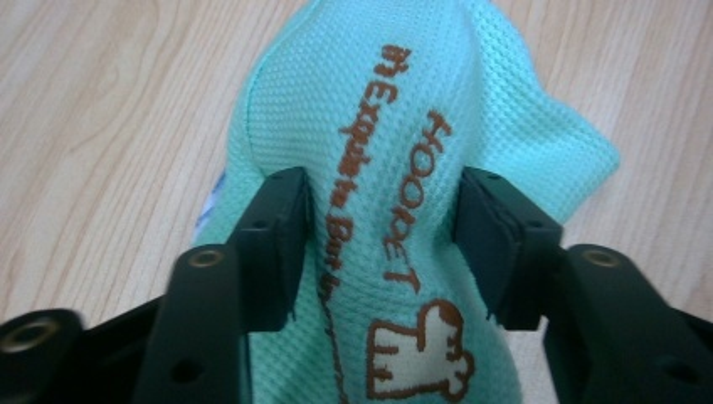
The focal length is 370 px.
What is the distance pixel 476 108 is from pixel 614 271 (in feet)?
0.186

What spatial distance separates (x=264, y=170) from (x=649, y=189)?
131 millimetres

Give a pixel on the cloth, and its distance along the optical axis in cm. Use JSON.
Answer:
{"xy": [396, 127], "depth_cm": 9.3}

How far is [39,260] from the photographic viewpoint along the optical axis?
0.468ft

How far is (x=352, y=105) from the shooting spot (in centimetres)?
9.6

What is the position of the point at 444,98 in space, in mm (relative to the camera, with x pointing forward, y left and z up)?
(95, -23, 27)

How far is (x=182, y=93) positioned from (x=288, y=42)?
0.206 ft

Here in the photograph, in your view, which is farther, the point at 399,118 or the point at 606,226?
the point at 606,226

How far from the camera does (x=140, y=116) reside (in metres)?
0.151

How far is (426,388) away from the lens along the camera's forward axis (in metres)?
0.083

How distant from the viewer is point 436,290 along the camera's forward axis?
0.288 ft

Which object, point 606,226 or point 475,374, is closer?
point 475,374

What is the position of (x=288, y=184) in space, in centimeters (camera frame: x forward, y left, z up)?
(9.3, 1.7, 0.5)

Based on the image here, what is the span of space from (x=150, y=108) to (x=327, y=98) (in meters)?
0.094

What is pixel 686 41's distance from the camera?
135 millimetres

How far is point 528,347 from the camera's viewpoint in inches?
4.60

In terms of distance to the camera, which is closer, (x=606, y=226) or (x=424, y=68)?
(x=424, y=68)

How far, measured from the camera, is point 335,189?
0.308 ft
